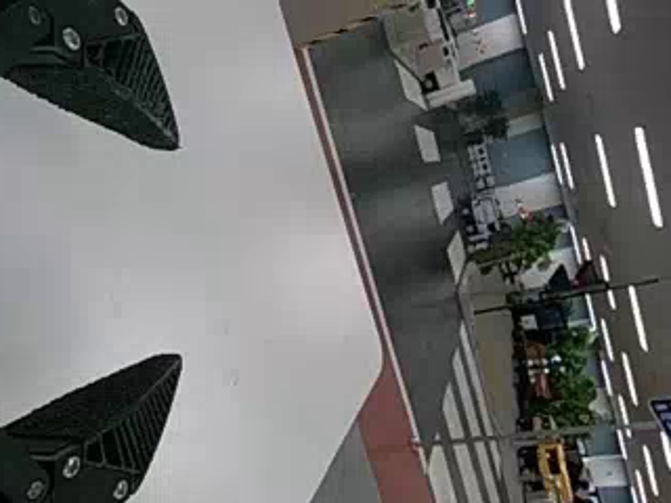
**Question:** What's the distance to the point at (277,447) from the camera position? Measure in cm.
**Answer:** 38.3 centimeters

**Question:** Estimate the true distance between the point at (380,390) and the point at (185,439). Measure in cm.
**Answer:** 282.4 centimeters

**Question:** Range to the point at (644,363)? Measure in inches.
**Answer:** 309.3 inches

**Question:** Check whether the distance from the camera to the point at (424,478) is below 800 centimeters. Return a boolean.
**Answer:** true

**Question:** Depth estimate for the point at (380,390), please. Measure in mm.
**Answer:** 2978 millimeters

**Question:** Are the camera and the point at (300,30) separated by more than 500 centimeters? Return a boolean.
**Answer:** false

